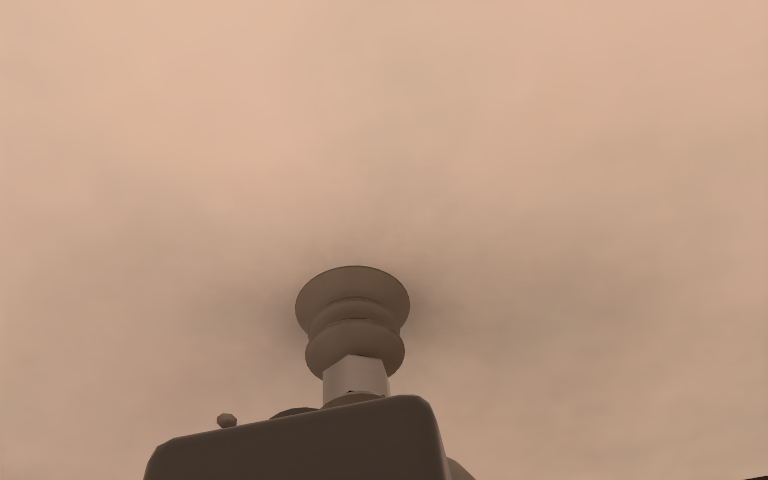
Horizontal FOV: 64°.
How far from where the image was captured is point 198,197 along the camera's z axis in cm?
11.4

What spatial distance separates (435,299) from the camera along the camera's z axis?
13.5 centimetres

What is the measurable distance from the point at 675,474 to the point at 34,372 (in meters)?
0.18

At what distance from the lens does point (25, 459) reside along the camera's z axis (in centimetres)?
16.0

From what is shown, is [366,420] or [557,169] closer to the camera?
[366,420]

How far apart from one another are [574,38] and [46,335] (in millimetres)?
121

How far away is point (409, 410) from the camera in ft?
0.21

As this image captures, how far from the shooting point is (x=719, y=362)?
156 millimetres

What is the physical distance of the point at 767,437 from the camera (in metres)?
0.18

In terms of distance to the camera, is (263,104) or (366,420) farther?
(263,104)

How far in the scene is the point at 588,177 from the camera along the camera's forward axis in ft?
0.39

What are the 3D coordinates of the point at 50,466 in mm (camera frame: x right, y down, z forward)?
(-88, 60, 163)

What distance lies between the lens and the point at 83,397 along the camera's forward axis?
0.480ft

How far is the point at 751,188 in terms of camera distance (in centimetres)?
12.2

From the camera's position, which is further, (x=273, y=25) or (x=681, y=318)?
(x=681, y=318)

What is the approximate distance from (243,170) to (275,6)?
30 millimetres

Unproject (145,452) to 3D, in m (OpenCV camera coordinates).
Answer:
(-0.062, 0.056, 0.162)

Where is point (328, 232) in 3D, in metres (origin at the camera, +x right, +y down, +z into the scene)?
(-0.011, -0.001, 0.121)

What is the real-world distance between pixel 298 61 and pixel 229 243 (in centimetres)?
4.0

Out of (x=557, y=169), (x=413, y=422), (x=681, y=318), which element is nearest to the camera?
(x=413, y=422)

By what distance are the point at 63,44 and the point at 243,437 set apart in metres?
0.07

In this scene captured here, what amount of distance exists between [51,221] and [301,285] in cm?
4.8

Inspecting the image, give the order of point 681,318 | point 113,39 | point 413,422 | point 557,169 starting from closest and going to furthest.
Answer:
point 413,422, point 113,39, point 557,169, point 681,318
